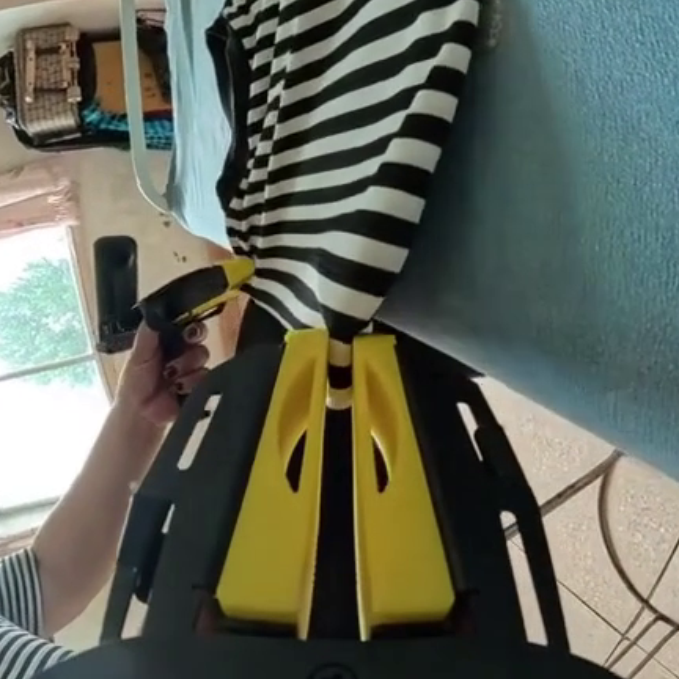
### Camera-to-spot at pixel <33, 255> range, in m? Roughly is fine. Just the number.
3.2

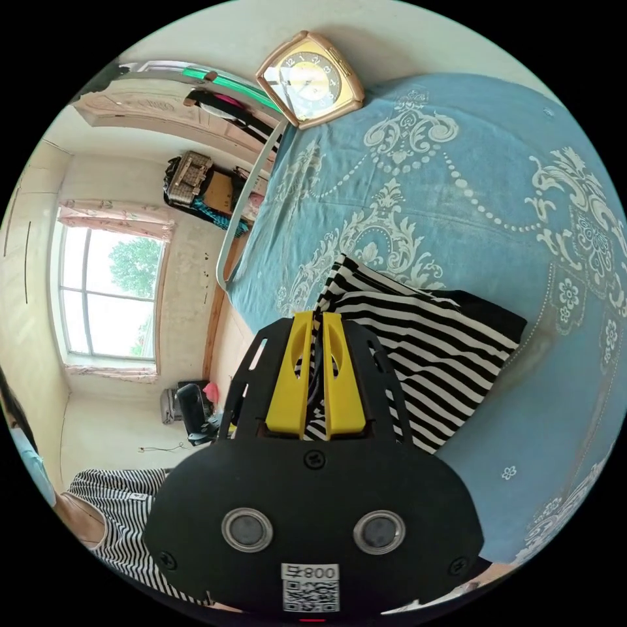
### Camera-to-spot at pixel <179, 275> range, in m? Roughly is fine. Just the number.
2.8

